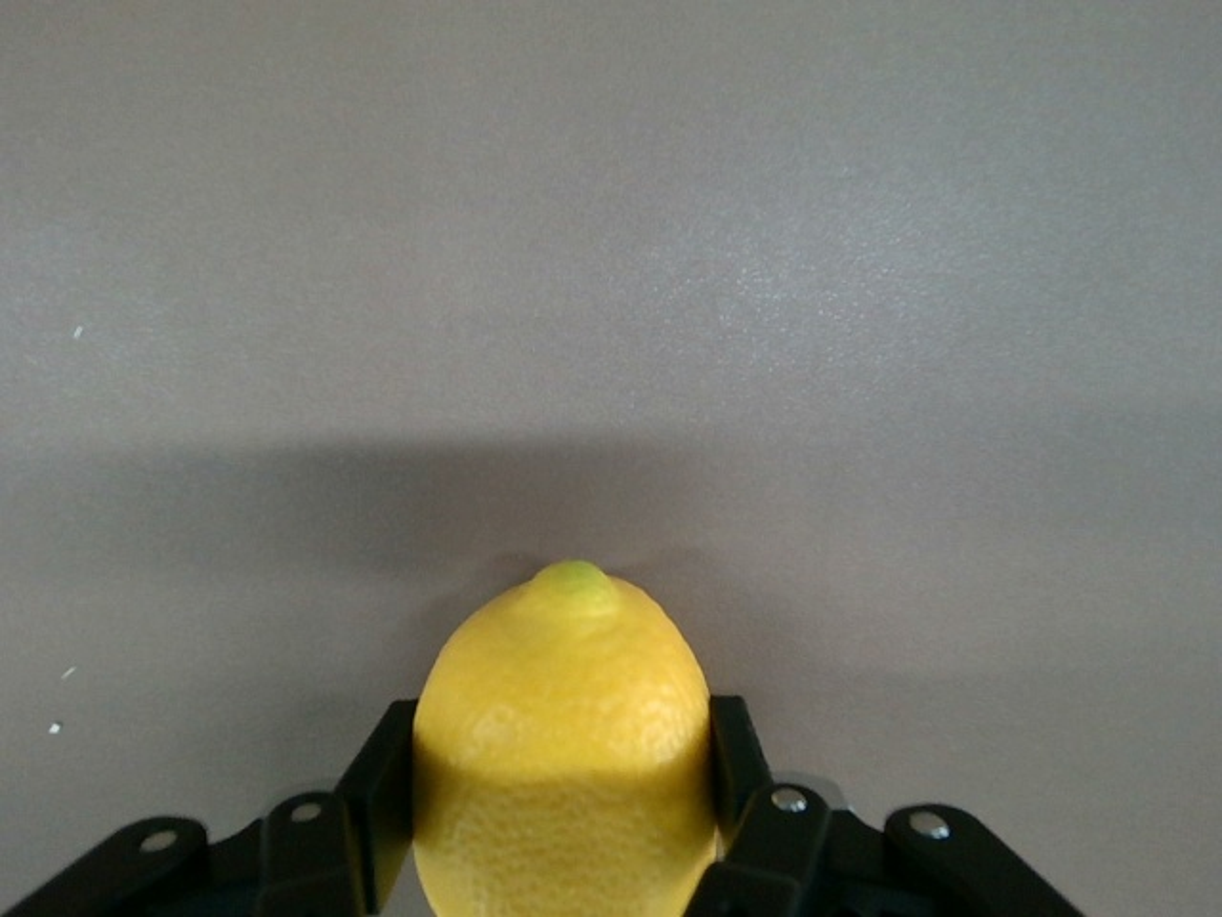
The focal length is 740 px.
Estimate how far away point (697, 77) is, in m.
0.16
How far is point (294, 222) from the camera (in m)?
0.17
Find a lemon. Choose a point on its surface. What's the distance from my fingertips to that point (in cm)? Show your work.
Where the fingertips would meet: at (567, 730), depth ~ 16.4 cm
Lemon: at (562, 791), depth ~ 12.2 cm
Forward = object depth - fingertip depth = 12.2 - 16.4 = -4.2 cm
Right of the fingertips ~ 0.2 cm
Down from the fingertips ~ -0.5 cm
Straight-line distance = sqrt(forward**2 + right**2 + down**2) = sqrt((-4.2)**2 + 0.2**2 + (-0.5)**2) = 4.2 cm
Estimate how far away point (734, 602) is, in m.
0.17
